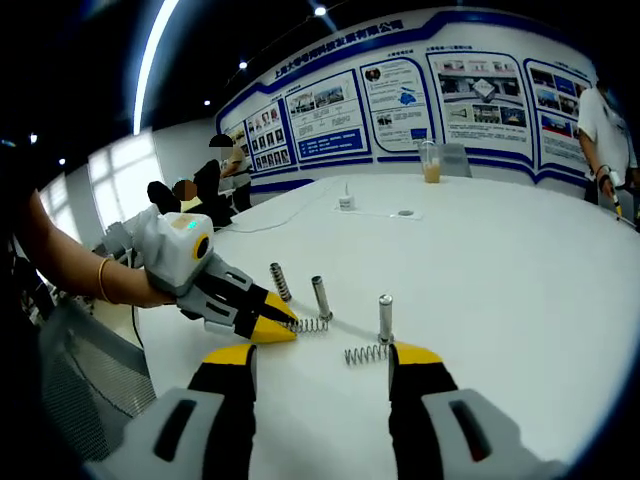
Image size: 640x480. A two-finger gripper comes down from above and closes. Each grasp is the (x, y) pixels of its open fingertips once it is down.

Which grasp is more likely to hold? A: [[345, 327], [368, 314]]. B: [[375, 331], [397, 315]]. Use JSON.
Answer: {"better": "B", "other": "finger_hits_object"}

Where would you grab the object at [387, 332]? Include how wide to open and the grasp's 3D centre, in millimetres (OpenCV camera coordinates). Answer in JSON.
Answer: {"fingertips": [[369, 328], [400, 315]], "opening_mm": 34, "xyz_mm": [59, 71, 185]}

